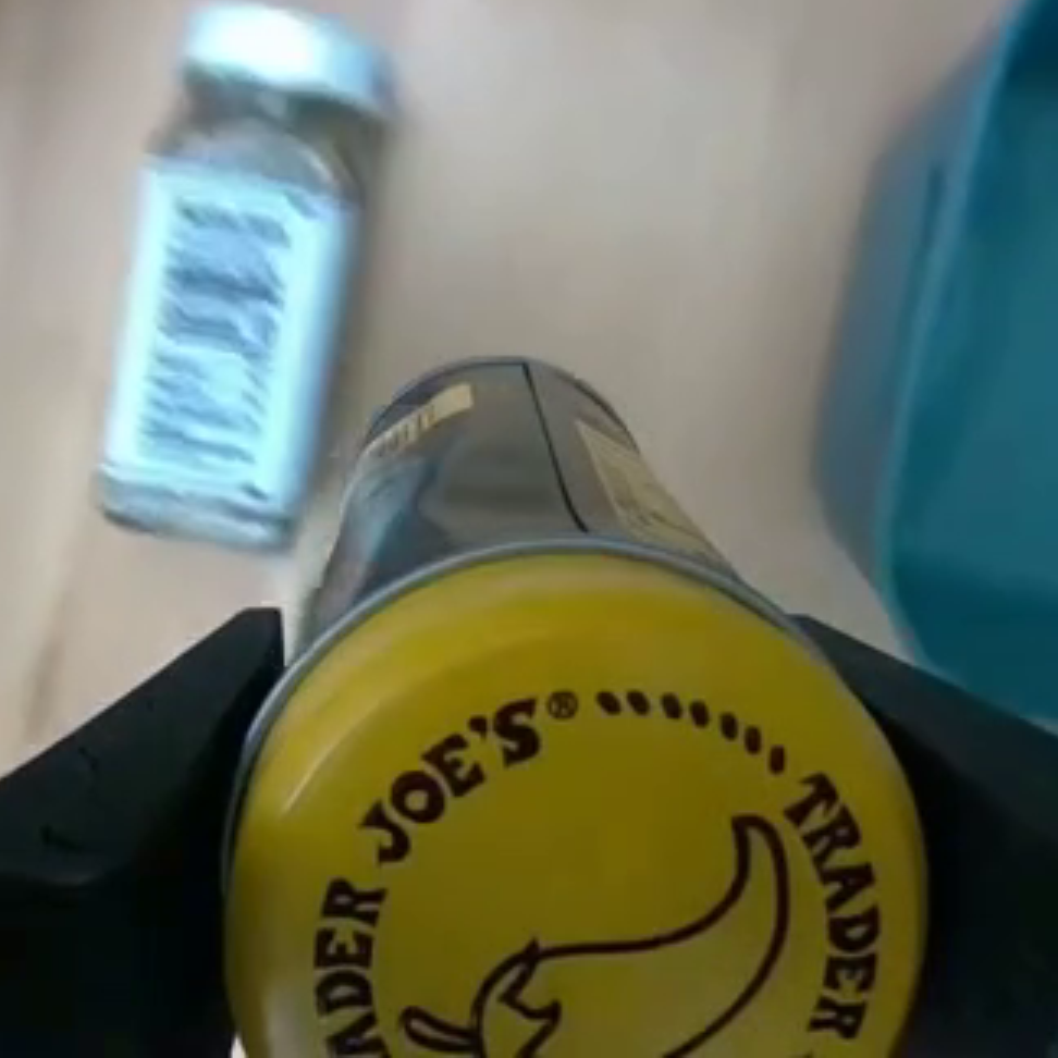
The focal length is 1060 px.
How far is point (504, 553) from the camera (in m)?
0.071
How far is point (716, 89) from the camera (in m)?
0.244
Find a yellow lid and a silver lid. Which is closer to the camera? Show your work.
Yellow lid: at (573, 798), depth: about 6.6 cm
Silver lid: at (288, 53), depth: about 20.4 cm
Depths: 6.6 < 20.4
Closer to the camera: yellow lid
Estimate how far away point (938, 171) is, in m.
0.202
